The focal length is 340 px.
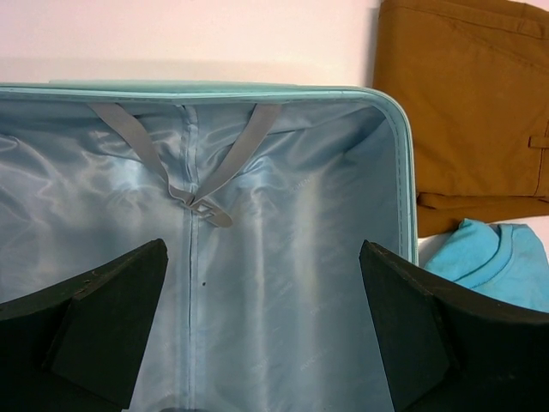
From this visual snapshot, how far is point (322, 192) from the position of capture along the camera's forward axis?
398 millimetres

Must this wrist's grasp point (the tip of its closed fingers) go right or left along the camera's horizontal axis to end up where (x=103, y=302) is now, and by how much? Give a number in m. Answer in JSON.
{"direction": "left", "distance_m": 0.043}

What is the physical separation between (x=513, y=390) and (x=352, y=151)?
33.8cm

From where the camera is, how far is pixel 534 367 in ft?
0.176

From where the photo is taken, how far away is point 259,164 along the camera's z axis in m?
0.365

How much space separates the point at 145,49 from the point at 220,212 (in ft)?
0.699

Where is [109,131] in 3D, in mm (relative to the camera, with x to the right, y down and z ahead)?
(-169, -75, 335)

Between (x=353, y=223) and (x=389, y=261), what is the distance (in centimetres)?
27.3

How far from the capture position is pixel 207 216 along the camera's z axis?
0.382m

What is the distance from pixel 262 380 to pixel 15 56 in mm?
464

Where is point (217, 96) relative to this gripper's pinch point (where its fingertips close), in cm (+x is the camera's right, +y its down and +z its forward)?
(-4.4, -11.1, 13.2)

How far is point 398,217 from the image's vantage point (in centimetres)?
30.2

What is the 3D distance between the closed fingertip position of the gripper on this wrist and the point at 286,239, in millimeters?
238

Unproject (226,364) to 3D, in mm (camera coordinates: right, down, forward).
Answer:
(-58, 178, 376)

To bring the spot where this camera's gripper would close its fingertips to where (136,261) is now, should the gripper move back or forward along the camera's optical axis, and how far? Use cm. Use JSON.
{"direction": "back", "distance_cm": 3.1}

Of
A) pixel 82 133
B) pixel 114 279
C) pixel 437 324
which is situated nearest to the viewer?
pixel 437 324

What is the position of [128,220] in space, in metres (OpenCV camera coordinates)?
(-0.163, 0.015, 0.365)

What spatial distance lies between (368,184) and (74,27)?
1.257ft

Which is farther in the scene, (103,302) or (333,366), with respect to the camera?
(333,366)

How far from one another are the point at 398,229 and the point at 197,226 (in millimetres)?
215

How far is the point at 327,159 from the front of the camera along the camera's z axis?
39.6cm

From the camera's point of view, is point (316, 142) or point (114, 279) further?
point (316, 142)

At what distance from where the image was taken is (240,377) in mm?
375

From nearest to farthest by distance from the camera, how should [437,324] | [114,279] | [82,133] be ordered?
[437,324] → [114,279] → [82,133]

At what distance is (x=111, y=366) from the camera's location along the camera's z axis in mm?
101

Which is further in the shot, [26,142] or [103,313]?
[26,142]

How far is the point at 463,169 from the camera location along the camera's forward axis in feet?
1.294
